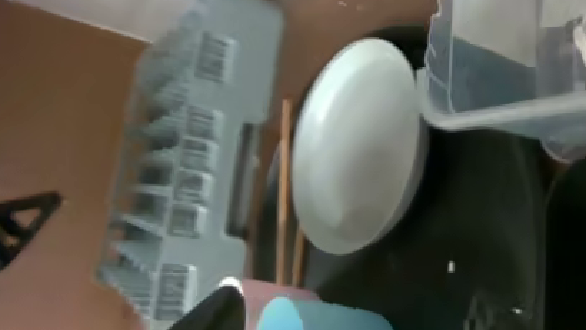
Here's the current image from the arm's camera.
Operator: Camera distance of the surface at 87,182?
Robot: 113.7 cm.
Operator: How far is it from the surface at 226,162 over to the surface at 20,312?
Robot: 75.0 cm.
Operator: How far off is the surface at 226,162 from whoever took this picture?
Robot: 59.5 cm.
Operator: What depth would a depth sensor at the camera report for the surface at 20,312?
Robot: 107.1 cm.
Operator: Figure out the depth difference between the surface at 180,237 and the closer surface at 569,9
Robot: 34.9 cm.
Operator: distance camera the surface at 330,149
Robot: 45.6 cm.
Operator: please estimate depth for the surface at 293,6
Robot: 61.2 cm.
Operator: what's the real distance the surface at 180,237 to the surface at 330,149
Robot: 22.7 cm.
